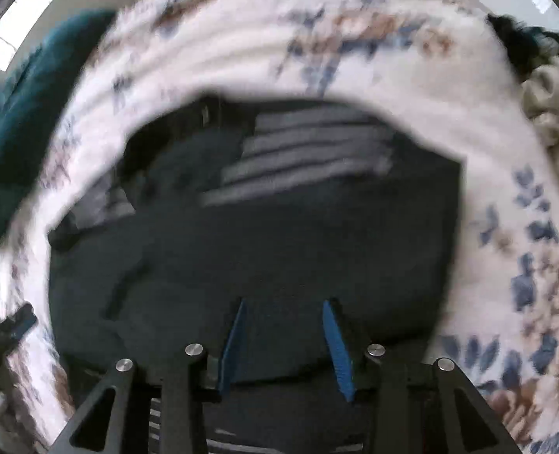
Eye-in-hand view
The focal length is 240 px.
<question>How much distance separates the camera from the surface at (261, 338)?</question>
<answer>127 millimetres</answer>
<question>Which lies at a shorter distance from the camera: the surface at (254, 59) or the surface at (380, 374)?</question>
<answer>the surface at (380, 374)</answer>
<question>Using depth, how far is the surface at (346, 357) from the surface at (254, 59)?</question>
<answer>218 millimetres</answer>
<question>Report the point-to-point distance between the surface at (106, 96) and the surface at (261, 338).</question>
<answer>368 millimetres</answer>
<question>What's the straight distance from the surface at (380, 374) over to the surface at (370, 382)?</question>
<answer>4 millimetres</answer>
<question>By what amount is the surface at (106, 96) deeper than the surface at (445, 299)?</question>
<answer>131 millimetres</answer>
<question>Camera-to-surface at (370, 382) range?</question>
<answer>60 millimetres</answer>
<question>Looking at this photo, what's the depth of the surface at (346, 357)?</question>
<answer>72 millimetres</answer>
